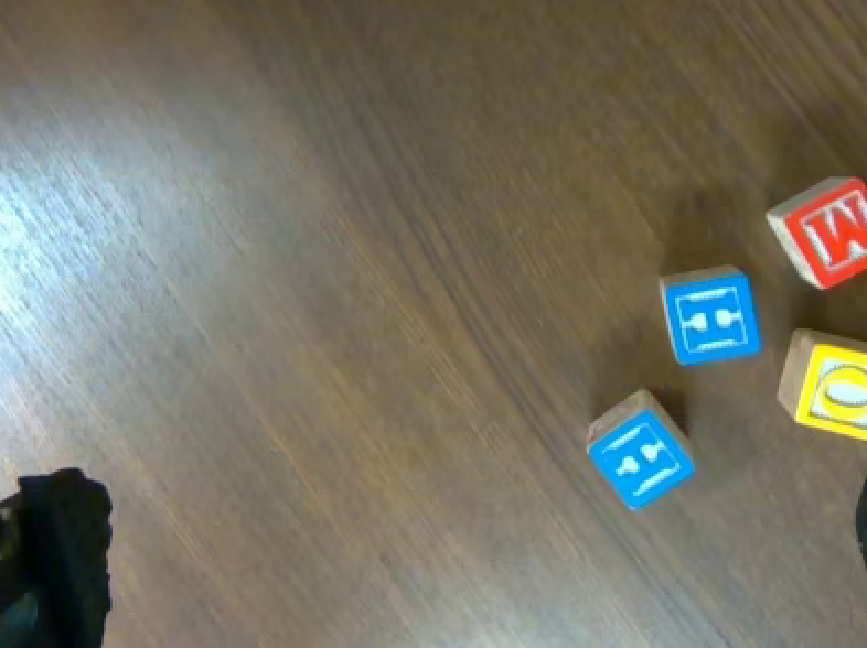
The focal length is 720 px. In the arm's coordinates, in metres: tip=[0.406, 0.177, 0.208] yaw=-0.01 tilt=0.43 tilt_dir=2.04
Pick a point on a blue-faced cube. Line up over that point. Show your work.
Blue-faced cube: pixel (709, 303)
Going straight down, the gripper lands at: (565, 296)
Error right in the image ≈ 0.054 m
Error up in the image ≈ 0.004 m
Image right, in the arm's axes = (cos(yaw), sin(yaw)) = (cos(-0.01), sin(-0.01)) = (1.000, -0.010)
Image up, in the arm's axes = (-sin(yaw), cos(yaw)) = (0.010, 1.000)
Move = error right * image right + error up * image up = 0.054 * (1.000, -0.010) + 0.004 * (0.010, 1.000) = (0.054, 0.003) m
Target = tip + move = (0.406, 0.177) + (0.054, 0.003) = (0.460, 0.180) m
Distance to move = sqrt(0.054^2 + 0.003^2) = 0.054 m
Lined up before moving (within 0.02 m)? 0.054 >= 0.02, so no
